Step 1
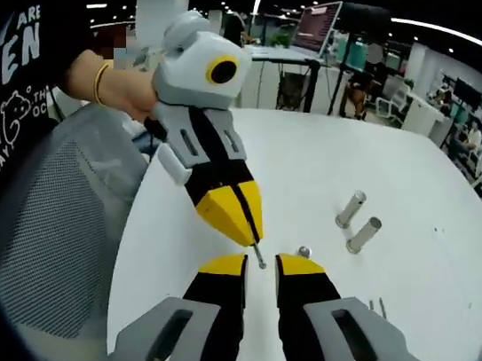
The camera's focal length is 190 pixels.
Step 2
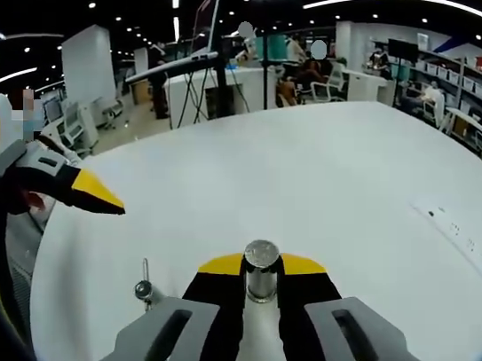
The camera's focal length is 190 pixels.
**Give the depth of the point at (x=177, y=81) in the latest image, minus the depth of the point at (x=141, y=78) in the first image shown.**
142.8 centimeters.

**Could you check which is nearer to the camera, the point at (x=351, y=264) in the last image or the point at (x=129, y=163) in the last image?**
The point at (x=351, y=264) in the last image.

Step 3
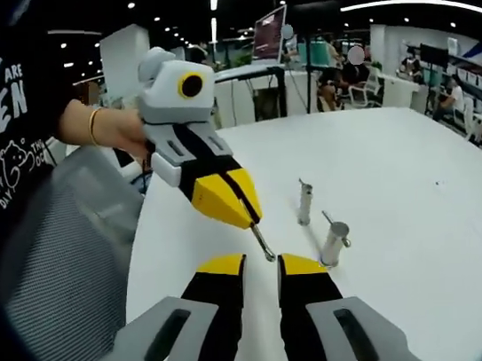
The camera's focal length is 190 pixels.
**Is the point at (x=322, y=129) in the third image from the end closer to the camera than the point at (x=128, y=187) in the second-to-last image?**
No.

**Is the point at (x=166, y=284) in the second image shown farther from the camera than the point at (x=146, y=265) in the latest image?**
No.

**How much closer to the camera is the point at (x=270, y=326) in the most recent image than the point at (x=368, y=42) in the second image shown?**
307.4 centimeters.

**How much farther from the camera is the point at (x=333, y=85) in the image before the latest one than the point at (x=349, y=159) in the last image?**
250.2 centimeters.

